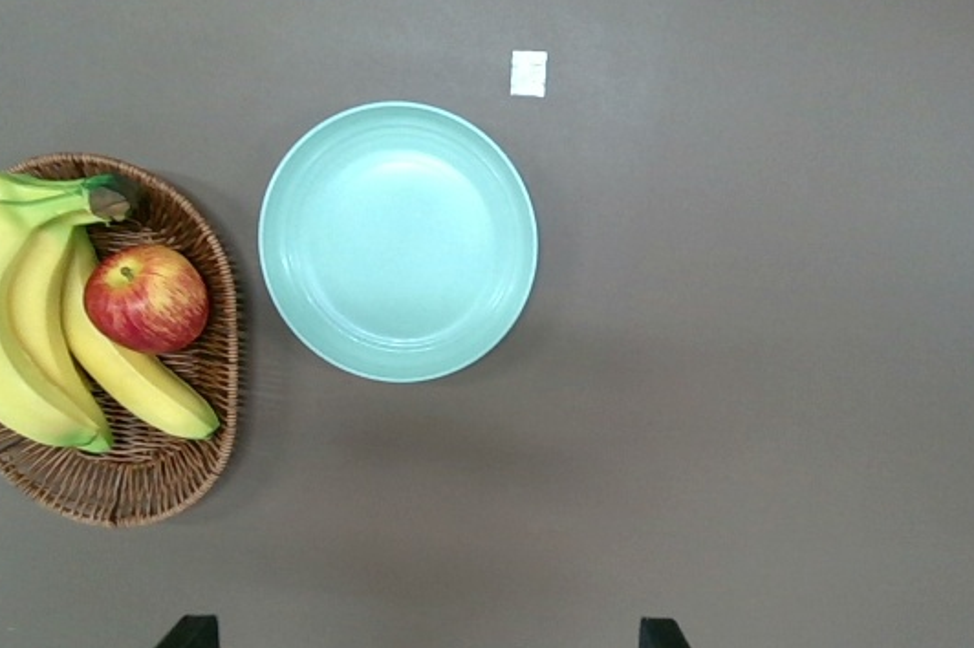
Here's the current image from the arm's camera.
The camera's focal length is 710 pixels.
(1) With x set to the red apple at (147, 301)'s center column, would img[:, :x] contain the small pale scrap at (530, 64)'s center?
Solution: no
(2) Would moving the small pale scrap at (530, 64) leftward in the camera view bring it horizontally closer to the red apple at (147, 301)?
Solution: yes
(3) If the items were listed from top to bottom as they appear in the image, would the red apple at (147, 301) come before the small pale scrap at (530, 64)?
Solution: no
